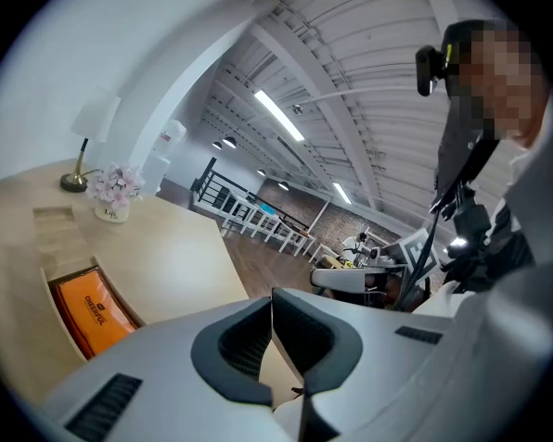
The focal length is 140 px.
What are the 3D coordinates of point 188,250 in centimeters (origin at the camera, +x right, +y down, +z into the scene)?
(-34.4, 11.7, 48.9)

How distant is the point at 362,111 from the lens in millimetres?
1652

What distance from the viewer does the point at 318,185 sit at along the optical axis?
15.383ft

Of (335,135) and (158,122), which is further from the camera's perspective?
(335,135)

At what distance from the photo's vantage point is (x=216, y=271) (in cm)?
49.2

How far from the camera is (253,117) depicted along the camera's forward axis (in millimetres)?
3358

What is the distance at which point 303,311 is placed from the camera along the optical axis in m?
0.073

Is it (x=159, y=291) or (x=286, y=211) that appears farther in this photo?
(x=286, y=211)

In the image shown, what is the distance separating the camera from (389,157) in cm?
212.9

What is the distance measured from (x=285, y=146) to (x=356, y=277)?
4.520 meters

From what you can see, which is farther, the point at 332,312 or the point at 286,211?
the point at 286,211

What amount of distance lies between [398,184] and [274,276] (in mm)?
3354

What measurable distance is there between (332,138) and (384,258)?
3256 millimetres

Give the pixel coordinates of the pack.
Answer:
[88,311]

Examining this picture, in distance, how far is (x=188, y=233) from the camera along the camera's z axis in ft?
1.926

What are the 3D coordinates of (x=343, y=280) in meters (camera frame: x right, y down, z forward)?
(0.088, 0.077, 0.166)

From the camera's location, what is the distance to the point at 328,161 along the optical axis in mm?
3567

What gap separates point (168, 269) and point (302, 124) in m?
3.433
